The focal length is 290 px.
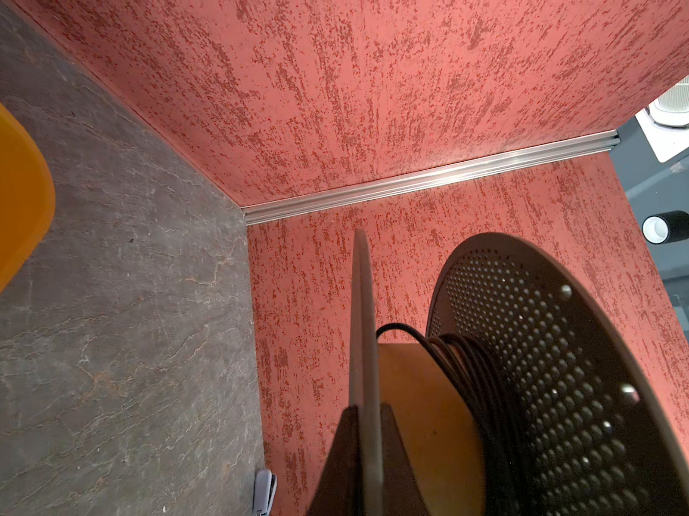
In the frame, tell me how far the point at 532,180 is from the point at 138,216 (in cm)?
81.2

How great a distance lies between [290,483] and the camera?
0.627 meters

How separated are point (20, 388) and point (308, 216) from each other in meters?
0.574

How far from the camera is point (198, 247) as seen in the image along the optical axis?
485mm

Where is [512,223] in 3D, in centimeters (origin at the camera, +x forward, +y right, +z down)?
(68.8, 41.7, -8.0)

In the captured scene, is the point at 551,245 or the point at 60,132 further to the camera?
the point at 551,245

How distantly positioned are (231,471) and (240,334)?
20.5 centimetres

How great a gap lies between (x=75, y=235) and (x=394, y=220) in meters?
0.578

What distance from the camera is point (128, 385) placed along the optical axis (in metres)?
0.315

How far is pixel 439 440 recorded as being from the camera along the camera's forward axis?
0.334 feet

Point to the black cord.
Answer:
(460, 357)

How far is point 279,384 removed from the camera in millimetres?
673

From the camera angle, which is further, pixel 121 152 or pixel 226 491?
pixel 226 491

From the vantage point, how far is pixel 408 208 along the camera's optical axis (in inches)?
28.61

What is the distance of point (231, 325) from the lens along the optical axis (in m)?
0.547

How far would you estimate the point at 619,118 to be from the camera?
61.8cm

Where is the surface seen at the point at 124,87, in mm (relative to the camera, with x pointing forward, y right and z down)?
(386, -274, -201)

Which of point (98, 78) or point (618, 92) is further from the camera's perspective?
point (618, 92)
